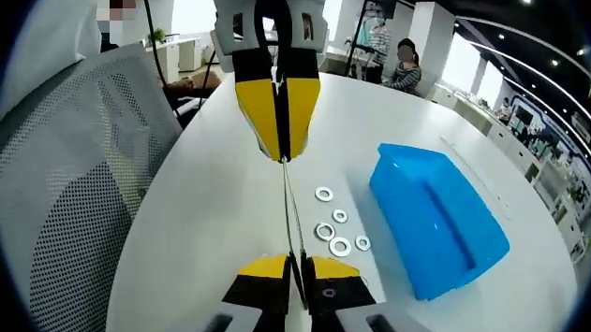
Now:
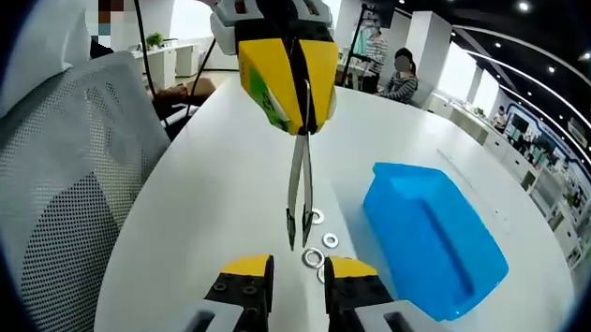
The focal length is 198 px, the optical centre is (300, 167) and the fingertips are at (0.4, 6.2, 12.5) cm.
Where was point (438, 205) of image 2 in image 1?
[441, 186]
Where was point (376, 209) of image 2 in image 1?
[382, 187]
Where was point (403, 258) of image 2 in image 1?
[408, 231]
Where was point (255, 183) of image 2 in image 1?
[266, 167]
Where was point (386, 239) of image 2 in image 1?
[392, 216]
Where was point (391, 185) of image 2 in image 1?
[395, 166]
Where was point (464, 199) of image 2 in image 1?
[466, 181]
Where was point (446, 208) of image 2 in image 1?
[448, 189]
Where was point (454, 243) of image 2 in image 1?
[456, 221]
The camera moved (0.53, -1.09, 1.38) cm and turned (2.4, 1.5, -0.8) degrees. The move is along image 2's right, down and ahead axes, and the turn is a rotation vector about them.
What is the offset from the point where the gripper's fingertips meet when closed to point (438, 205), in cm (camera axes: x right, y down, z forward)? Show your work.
Same point in image 1: (441, 186)
Lens distortion: too large to triangulate
Depth by eye ~ 20.9 cm
Right of the camera ~ 17.9 cm
Down from the camera ~ 4.9 cm
Offset = (right, down, depth) - fingertips = (17.9, 4.9, 20.9) - (0.4, 6.2, 12.5) = (17.5, -1.3, 8.4) cm
Is that point where the fingertips would close? no
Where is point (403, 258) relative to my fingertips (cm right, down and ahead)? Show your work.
Same point in image 1: (408, 231)
Lens distortion: too large to triangulate
Depth by eye ~ 13.6 cm
Right of the camera ~ 8.5 cm
Down from the camera ~ 7.5 cm
Offset = (right, down, depth) - fingertips = (8.5, 7.5, 13.6) - (0.4, 6.2, 12.5) = (8.1, 1.3, 1.1) cm
Is that point where the fingertips would close? no
